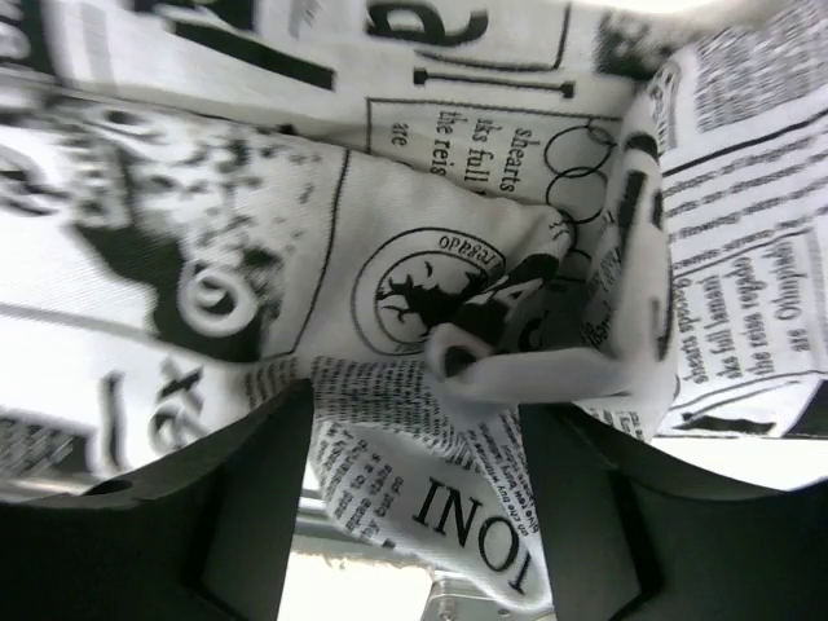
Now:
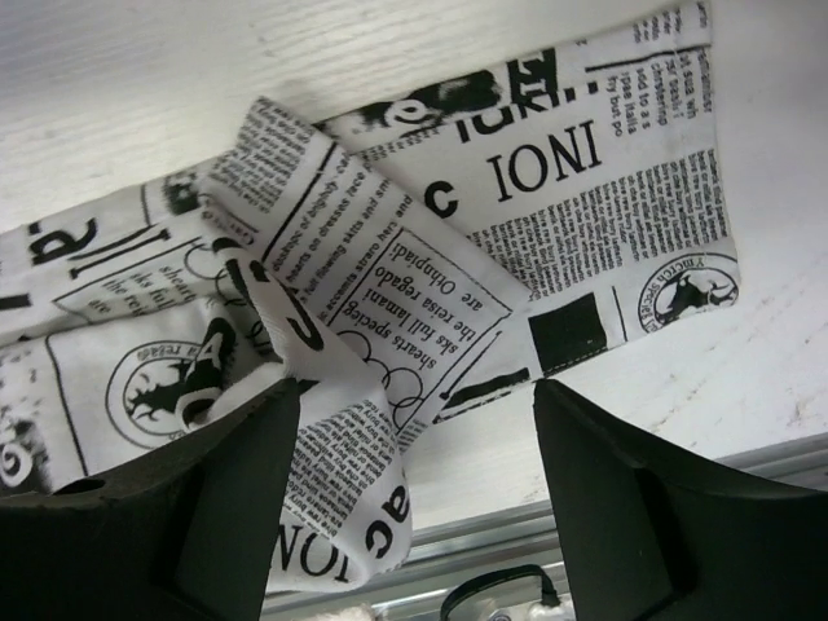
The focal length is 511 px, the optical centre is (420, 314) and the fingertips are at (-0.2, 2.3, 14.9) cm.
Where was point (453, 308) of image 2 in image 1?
[773, 336]
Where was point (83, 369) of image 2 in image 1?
[367, 217]
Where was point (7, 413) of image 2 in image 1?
[242, 227]
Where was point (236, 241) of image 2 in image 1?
[655, 147]
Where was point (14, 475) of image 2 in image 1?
[221, 319]
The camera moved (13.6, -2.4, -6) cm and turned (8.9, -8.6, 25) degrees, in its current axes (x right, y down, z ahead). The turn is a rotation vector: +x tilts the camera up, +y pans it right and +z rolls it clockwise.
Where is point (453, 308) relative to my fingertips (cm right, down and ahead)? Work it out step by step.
Same point in image 1: (773, 336)
Lens distortion: small
Without the rotation = (773, 336) rotated by (-8.9, 8.6, -25) degrees = (886, 233)
Shift in x = 886 - 453 = 433 px
Pixels from centre = 886 - 420 = 466 px
Depth = (focal length × move right - pixels from centre × move ahead) / shift = (511 × 13.6 - 466 × (-6)) / 433 = (6949.6 - (-2796)) / 433 = 9745.6 / 433 = 22.5 cm
Right of the camera = (x - centre x) × depth / focal length = (453 - 420) × 22.5 / 511 = 1.5 cm
Down from the camera = (y - centre y) × depth / focal length = (308 - 314) × 22.5 / 511 = -0.3 cm
From the fingertips = (right, down, depth) - fingertips = (1.5, -0.3, 22.5) - (-0.2, 2.3, 14.9) = (1.7, -2.6, 7.6) cm
Is that point where the fingertips would close? no
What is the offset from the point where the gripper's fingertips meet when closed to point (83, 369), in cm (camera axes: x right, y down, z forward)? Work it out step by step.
Same point in image 1: (367, 217)
Lens distortion: small
Without the rotation = (367, 217) rotated by (-8.9, 8.6, -25) degrees = (424, 310)
Shift in x = 424 - 83 = 341 px
Pixels from centre = 424 - 420 = 4 px
Depth = (focal length × move right - pixels from centre × move ahead) / shift = (511 × 13.6 - 4 × (-6)) / 341 = (6949.6 - (-24)) / 341 = 6973.6 / 341 = 20.5 cm
Right of the camera = (x - centre x) × depth / focal length = (83 - 420) × 20.5 / 511 = -13.5 cm
Down from the camera = (y - centre y) × depth / focal length = (369 - 314) × 20.5 / 511 = 2.2 cm
From the fingertips = (right, down, depth) - fingertips = (-13.5, 2.2, 20.5) - (-0.2, 2.3, 14.9) = (-13.3, -0.1, 5.6) cm
Is that point where the fingertips would close? no
